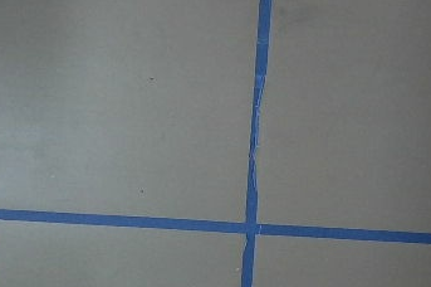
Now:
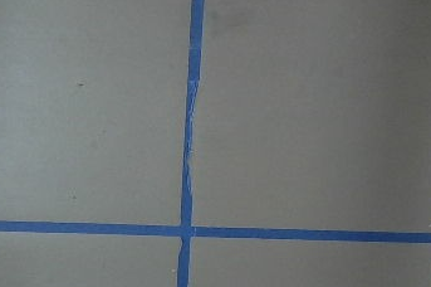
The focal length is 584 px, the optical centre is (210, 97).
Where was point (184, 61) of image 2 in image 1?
[251, 55]
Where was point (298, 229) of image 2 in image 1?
[364, 229]
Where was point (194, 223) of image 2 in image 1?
[259, 220]
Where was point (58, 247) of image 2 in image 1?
[124, 241]
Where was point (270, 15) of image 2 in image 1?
[337, 11]
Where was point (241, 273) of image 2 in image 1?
[306, 274]
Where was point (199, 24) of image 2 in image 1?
[266, 20]
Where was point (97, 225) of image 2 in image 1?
[163, 220]
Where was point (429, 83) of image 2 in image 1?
out of view
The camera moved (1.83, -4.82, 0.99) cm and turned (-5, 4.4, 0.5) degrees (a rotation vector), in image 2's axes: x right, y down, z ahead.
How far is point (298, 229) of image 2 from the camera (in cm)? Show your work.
In image 1: (364, 229)
Lens distortion: small
Corrected for the turn = (364, 229) rotated by (5, -4.4, -0.5) degrees = (316, 173)
Parallax in y = 173 - 229 = -56 px
Pixels from centre = 173 - 97 = 76 px
Depth = (focal length · move down - pixels from centre · move ahead) / parallax = (584 · (-4.82) - 76 · 0.99) / (-56) = (-2814.88 - 75.24) / (-56) = -2890.12 / (-56) = 51.6 cm
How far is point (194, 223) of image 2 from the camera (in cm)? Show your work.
In image 1: (259, 220)
Lens distortion: small
Corrected for the turn = (259, 220) rotated by (5, -4.4, -0.5) degrees = (214, 167)
Parallax in y = 167 - 223 = -56 px
Pixels from centre = 167 - 97 = 70 px
Depth = (focal length · move down - pixels from centre · move ahead) / parallax = (584 · (-4.82) - 70 · 0.99) / (-56) = (-2814.88 - 69.3) / (-56) = -2884.18 / (-56) = 51.5 cm
